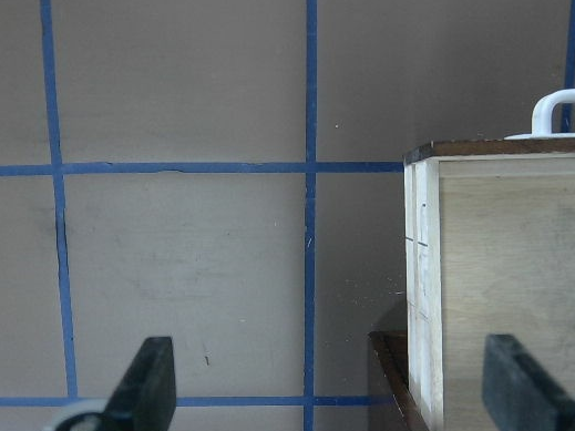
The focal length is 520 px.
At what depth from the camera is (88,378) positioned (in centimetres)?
51.8

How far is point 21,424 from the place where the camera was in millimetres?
526

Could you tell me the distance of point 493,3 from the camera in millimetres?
466

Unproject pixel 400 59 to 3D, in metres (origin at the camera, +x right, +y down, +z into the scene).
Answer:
(0.103, -0.143, 0.473)

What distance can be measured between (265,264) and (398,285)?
13.1 centimetres

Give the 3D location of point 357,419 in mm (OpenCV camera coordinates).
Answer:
(71, 207, 525)

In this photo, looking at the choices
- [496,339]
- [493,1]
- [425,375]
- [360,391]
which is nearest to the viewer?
[496,339]

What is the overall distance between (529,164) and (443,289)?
103 millimetres

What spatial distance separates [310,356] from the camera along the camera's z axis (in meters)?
0.52

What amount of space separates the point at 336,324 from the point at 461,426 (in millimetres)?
184

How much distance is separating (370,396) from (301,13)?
364 millimetres

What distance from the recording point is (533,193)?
14.39 inches

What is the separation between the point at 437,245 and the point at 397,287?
0.16 metres

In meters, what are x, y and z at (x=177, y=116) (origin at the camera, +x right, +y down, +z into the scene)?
(-0.101, -0.091, 0.480)

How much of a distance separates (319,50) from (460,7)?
13.3cm

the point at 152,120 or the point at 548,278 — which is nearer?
the point at 548,278

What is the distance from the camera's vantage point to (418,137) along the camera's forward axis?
0.48 metres

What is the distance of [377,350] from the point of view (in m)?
0.47

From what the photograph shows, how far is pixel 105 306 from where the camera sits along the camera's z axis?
507 millimetres

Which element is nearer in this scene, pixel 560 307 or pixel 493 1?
pixel 560 307

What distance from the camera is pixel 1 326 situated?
510mm

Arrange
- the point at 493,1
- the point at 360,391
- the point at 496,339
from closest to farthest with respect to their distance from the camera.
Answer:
the point at 496,339, the point at 493,1, the point at 360,391

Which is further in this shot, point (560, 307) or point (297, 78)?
point (297, 78)
